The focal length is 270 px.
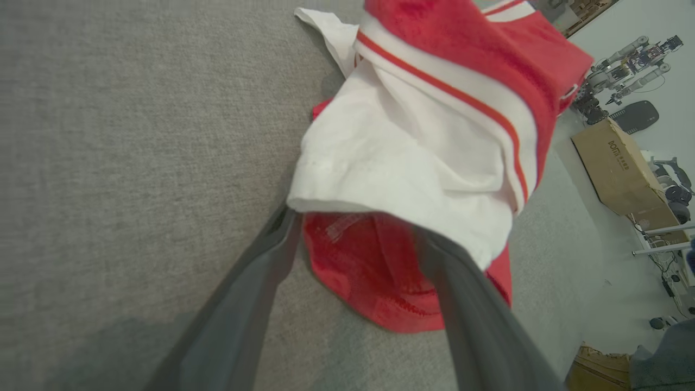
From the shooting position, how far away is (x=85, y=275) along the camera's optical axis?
0.077m

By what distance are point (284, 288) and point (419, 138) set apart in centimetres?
8.4

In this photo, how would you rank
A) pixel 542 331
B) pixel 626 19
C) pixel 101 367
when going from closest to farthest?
pixel 101 367 < pixel 542 331 < pixel 626 19

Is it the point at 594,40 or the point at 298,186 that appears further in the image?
the point at 594,40

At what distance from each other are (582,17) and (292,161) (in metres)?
4.892

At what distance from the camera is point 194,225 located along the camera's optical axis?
9.8 cm

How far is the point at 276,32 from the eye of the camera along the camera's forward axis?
16.6 cm

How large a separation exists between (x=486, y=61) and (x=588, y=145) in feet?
8.636

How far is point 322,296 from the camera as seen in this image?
0.377 ft

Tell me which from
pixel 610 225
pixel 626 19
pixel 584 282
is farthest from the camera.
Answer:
pixel 626 19

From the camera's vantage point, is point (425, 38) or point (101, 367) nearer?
point (101, 367)

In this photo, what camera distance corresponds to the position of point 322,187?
81 millimetres

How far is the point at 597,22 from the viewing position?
3.060 m

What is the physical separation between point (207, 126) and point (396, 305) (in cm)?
11.5

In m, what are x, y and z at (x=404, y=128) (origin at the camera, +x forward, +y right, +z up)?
(0.115, 0.025, 0.025)

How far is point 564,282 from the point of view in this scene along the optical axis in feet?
0.877

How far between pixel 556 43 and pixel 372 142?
0.129 meters

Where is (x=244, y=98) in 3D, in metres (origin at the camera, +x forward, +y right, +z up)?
(0.132, -0.051, 0.045)

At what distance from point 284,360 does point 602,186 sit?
8.435 ft

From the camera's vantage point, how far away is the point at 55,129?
86 mm

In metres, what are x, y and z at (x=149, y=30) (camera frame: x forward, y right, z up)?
(0.120, -0.093, 0.074)

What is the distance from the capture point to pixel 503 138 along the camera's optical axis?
0.351 ft

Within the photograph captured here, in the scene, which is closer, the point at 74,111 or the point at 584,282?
the point at 74,111
